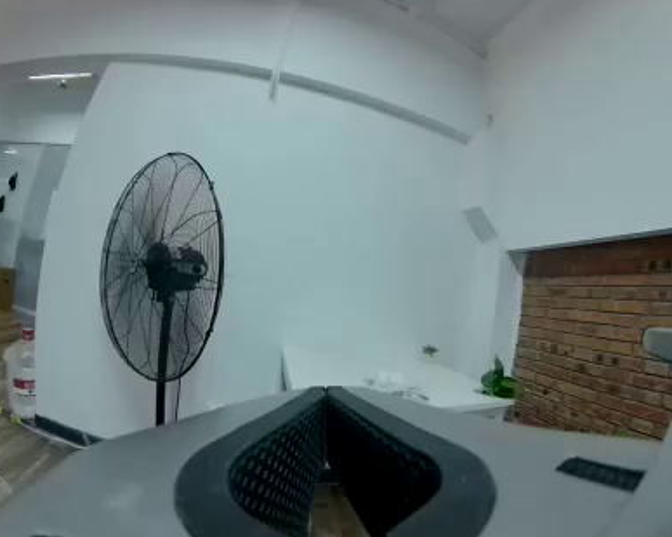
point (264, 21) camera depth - 1.105 m
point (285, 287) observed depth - 1.158 m
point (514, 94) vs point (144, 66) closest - point (144, 66)
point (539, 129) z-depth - 1.148 m
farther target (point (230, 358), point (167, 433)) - point (230, 358)
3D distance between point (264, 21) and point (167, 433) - 1.807 m
